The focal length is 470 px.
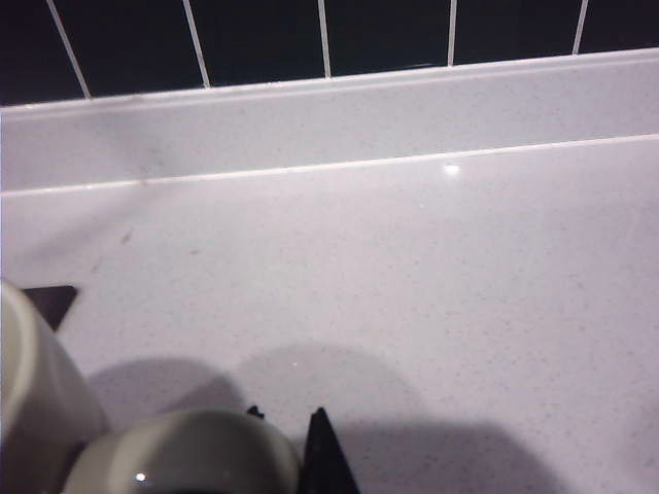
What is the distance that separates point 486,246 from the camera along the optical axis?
0.798 ft

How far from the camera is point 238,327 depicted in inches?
8.30

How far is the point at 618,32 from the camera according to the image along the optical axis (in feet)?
0.956

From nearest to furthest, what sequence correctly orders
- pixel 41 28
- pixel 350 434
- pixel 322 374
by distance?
pixel 350 434
pixel 322 374
pixel 41 28

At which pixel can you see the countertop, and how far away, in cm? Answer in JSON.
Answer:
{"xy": [412, 258], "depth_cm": 23.9}

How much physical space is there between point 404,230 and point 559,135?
14.0 centimetres

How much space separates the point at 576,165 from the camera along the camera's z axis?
0.301 m

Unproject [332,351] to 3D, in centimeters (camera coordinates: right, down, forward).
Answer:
(-0.1, 4.4, 19.6)

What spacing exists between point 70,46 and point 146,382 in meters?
0.218

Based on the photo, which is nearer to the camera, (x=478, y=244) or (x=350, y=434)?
(x=350, y=434)

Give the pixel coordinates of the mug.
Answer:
[26,391]

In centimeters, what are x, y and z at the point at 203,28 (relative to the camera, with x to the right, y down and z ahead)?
(-7.9, -13.0, 28.2)

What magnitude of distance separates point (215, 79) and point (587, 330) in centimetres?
25.3

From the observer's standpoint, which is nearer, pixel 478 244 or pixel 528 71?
pixel 478 244

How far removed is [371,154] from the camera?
0.319 m

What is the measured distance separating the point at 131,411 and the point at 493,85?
267mm

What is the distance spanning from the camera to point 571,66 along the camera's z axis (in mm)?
292

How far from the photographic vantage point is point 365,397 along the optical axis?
0.177 meters

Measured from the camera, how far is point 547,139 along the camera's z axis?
1.040ft
